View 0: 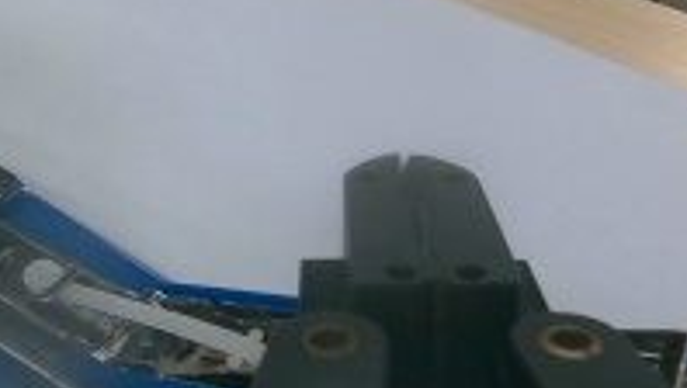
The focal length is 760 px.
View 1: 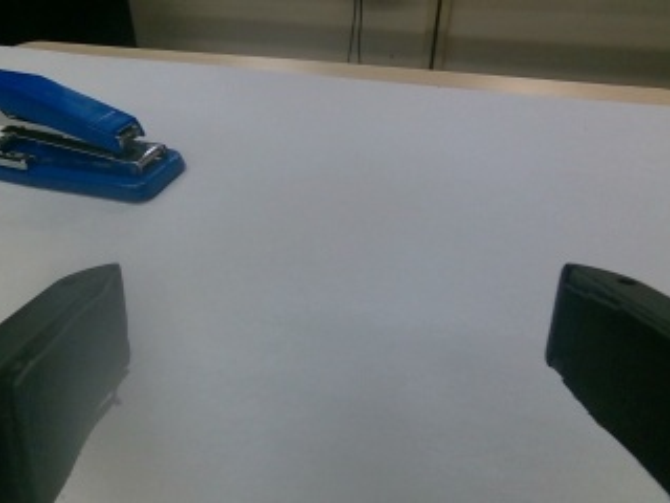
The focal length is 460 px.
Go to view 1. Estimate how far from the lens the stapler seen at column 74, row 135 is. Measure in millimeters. 252
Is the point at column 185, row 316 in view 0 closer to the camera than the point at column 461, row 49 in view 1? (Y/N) Y
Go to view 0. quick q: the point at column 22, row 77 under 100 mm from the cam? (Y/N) N
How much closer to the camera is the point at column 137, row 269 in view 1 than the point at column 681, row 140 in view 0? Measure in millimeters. 41
